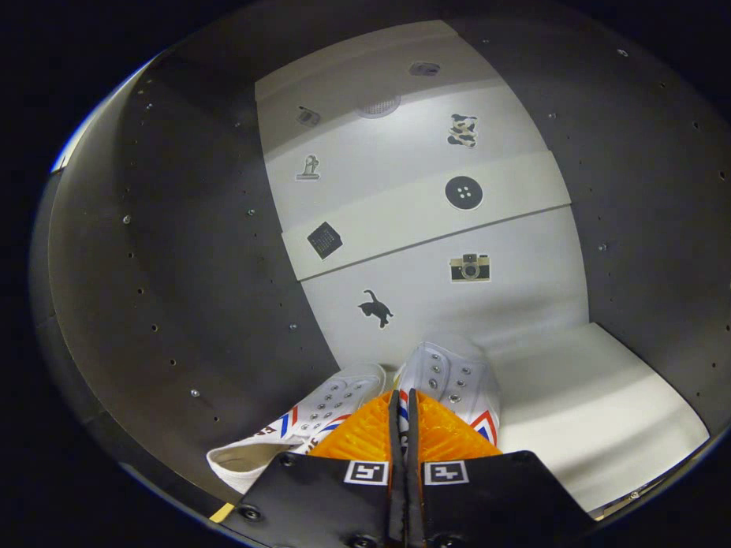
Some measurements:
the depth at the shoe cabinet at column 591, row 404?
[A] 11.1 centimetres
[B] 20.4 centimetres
A
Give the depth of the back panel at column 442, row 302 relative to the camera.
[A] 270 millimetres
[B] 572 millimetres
A
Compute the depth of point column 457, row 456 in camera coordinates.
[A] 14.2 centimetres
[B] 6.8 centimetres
B
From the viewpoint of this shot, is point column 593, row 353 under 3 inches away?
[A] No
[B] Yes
A
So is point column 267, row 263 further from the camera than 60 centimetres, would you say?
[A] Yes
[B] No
B
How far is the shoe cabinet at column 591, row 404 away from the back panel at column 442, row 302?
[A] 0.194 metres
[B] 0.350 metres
A
